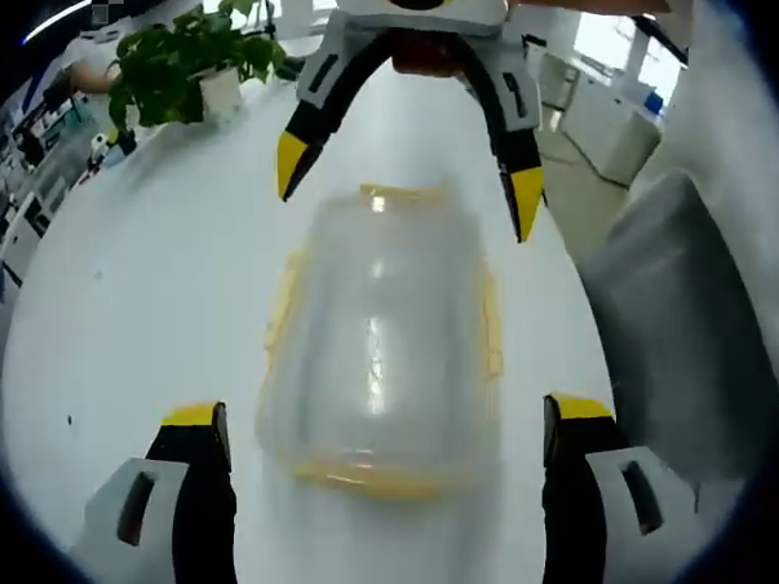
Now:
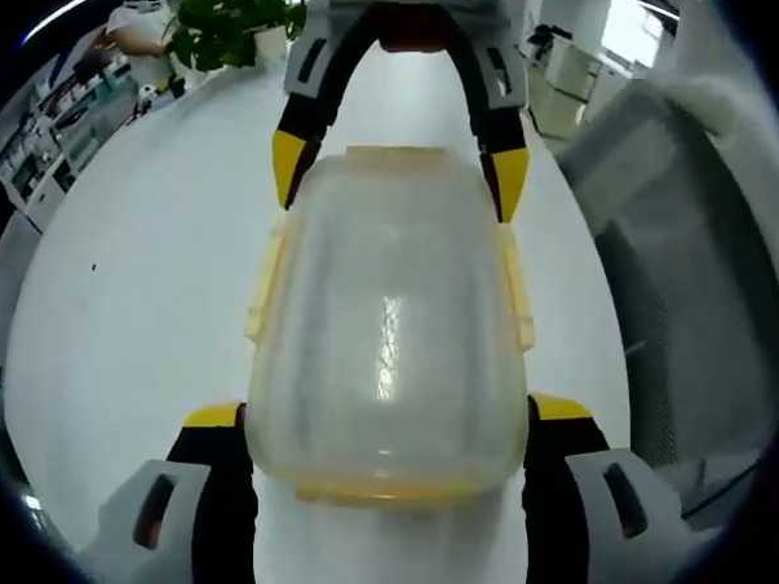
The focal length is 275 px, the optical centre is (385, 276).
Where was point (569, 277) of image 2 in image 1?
hidden
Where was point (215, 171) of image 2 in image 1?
[161, 327]
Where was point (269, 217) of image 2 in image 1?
[244, 435]
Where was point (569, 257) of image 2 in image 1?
hidden
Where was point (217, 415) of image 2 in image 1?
on the gripper
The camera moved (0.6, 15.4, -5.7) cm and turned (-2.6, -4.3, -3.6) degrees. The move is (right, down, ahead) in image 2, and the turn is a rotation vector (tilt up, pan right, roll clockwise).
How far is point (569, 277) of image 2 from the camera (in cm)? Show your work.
Match in image 1: hidden, so can't triangulate
Depth ≈ 19.5 cm
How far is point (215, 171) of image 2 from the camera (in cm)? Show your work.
Match in image 1: (161, 327)
Lens distortion: too large to triangulate
Depth ≈ 26.8 cm
